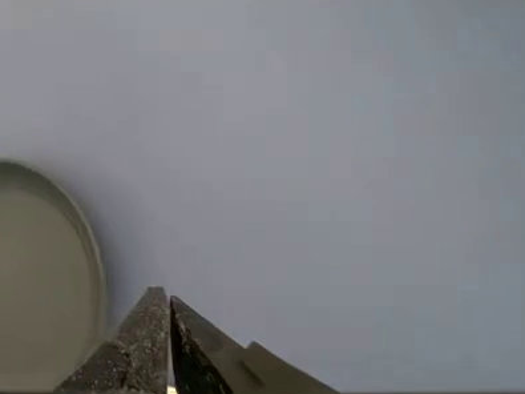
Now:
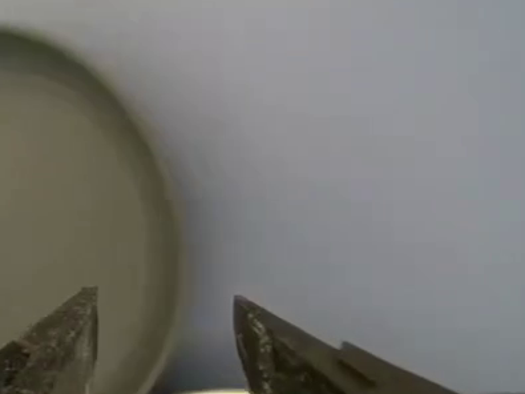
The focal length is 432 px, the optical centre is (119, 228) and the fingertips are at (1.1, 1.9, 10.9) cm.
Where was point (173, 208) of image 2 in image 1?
[102, 288]
